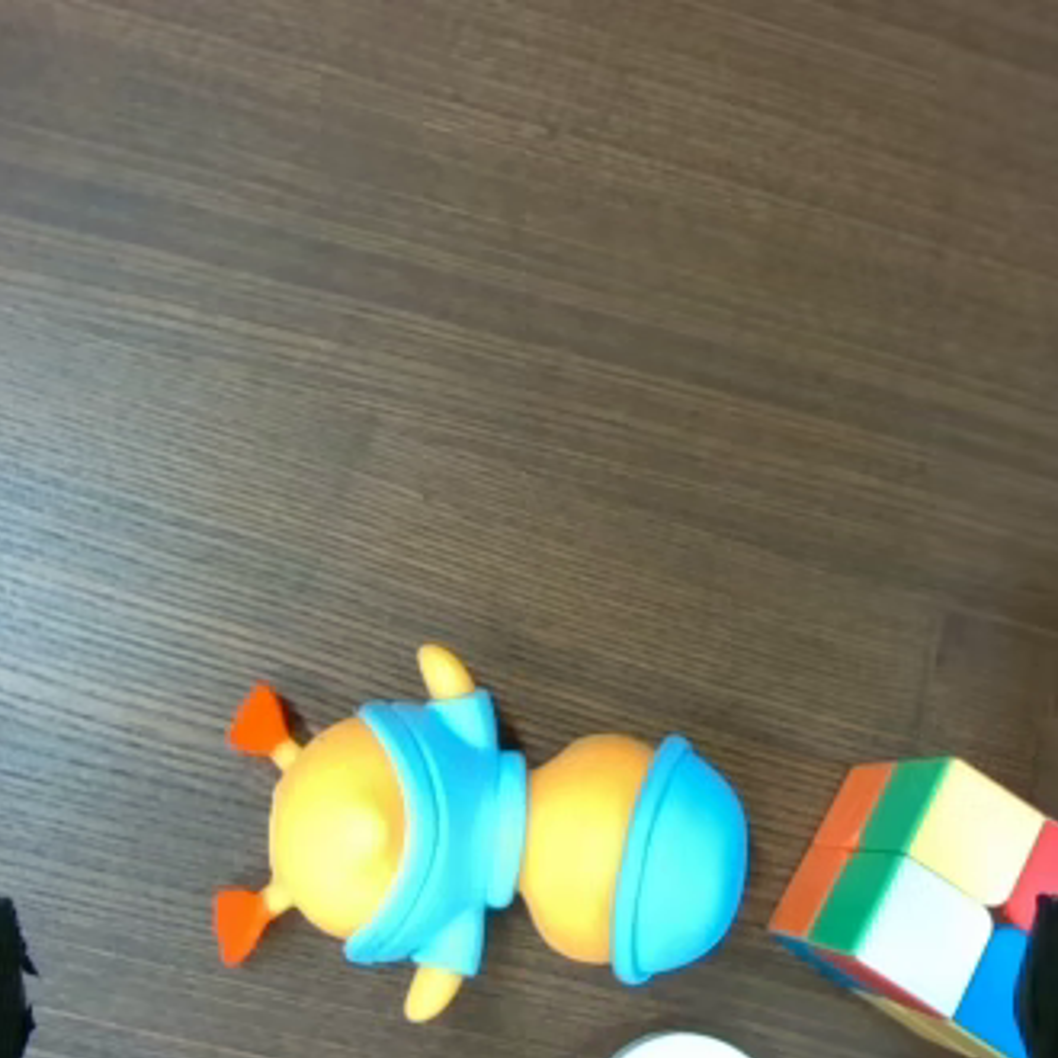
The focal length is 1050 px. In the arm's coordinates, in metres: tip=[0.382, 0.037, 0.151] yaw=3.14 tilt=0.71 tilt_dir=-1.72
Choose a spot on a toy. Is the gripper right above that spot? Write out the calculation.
Toy: pixel (415, 828)
Where the gripper would land: (442, 887)
Gap right in the picture ≈ -0.006 m
Gap up in the picture ≈ 0.012 m
Picture right, in the arm's axes = (cos(yaw), sin(yaw)) = (cos(3.14), sin(3.14)) = (-1.000, 0.002)
Picture up, in the arm's axes = (-sin(yaw), cos(yaw)) = (-0.002, -1.000)
Move = gap right × picture right + gap up × picture up = -0.006 × (-1.000, 0.002) + 0.012 × (-0.002, -1.000) = (0.006, -0.012) m
New position = tip + move = (0.382, 0.037) + (0.006, -0.012) = (0.388, 0.025) m
Distance to move = √(0.006² + (-0.012)²) = 0.013 m
Lined up (within 0.02 m)? 0.013 < 0.02, so yes
